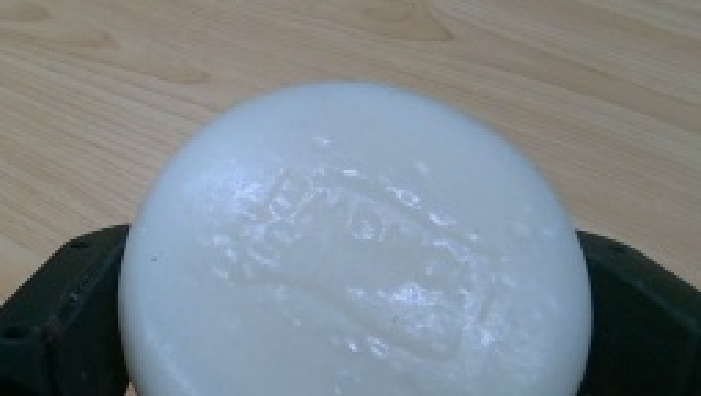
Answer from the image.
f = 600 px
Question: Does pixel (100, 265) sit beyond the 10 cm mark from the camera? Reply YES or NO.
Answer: NO

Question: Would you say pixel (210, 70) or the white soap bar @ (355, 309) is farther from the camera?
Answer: pixel (210, 70)

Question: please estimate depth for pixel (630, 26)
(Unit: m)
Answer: 0.261 m

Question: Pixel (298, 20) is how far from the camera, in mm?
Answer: 259 mm

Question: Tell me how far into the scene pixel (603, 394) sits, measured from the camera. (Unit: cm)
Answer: 8.5 cm

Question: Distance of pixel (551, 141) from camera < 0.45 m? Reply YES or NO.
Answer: YES

